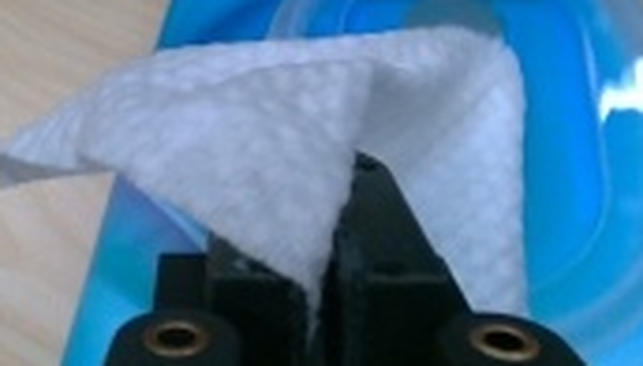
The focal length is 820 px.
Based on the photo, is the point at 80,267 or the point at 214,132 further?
the point at 80,267

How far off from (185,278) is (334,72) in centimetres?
3.1

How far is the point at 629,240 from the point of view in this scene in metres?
0.148

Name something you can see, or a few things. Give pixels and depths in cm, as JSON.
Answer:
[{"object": "wipe", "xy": [278, 136], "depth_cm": 9.0}, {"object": "pack", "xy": [629, 259], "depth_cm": 14.6}]

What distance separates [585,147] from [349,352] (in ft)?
0.299

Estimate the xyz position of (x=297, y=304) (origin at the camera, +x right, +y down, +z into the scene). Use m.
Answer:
(-0.003, 0.012, 0.078)

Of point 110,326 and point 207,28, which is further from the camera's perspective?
point 207,28

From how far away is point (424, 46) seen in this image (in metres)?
0.127

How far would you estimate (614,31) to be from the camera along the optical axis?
0.168 meters

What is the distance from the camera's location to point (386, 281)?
2.90 inches

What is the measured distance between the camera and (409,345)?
0.075 m

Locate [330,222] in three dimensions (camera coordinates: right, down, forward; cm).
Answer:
(0.1, 0.4, 8.7)

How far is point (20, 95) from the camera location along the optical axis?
0.235m

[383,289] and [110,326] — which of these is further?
[110,326]

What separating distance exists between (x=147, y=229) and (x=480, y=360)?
0.255 ft

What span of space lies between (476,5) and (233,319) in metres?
0.117

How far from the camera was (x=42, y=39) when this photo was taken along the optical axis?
0.832 ft

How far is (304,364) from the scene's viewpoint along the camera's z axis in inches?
3.20
